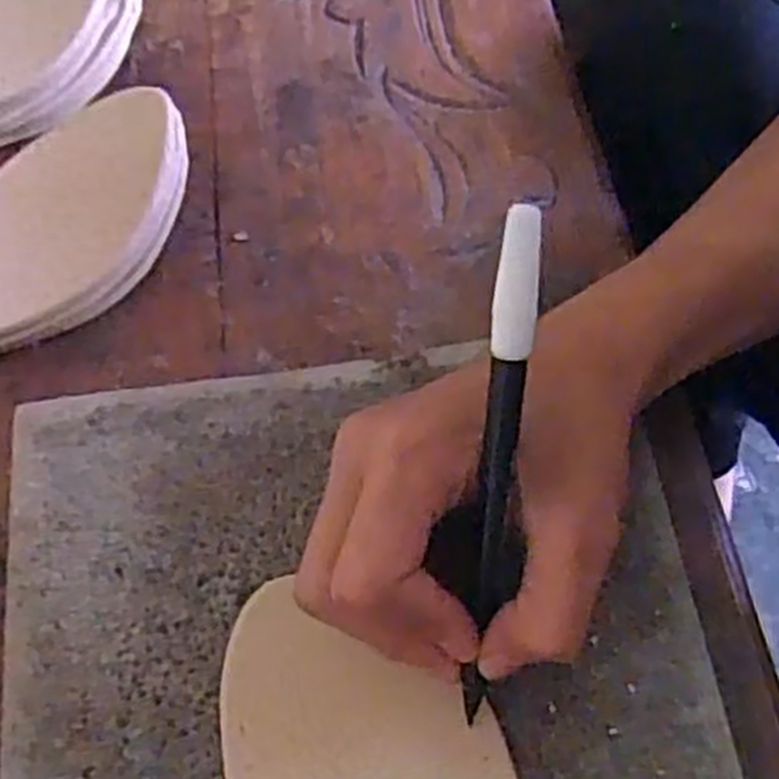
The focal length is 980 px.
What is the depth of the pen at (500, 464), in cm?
26.8
